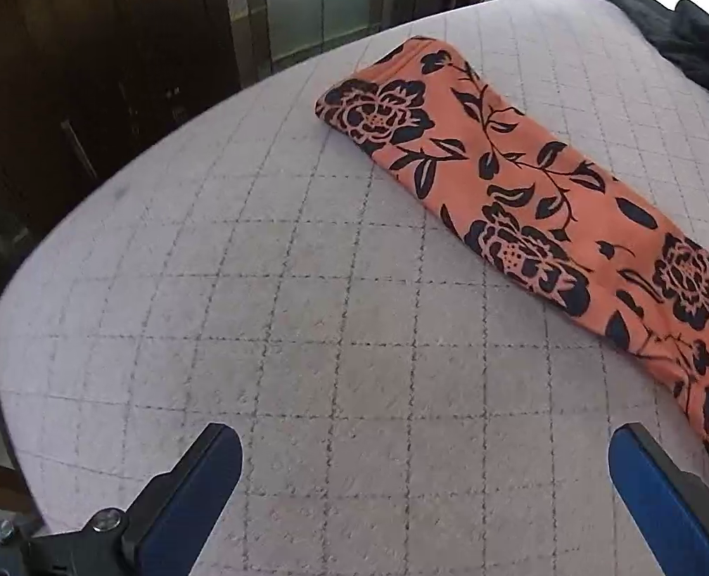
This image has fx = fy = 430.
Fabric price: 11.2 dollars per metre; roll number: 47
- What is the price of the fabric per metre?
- 11.2 dollars
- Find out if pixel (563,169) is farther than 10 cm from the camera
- yes
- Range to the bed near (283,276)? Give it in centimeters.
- About 18.9 cm from the camera.
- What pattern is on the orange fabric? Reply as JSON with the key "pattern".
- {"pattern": "floral"}
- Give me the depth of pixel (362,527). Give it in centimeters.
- 13.8 cm, roughly.
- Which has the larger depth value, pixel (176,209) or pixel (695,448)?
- The farther one is pixel (176,209).
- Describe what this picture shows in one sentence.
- An orange piece of fabric with dark flowers lies on a pale quilted surface, with the two dark blue fingers of a gripper in the foreground.
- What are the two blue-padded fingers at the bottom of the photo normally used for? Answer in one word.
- Gripping
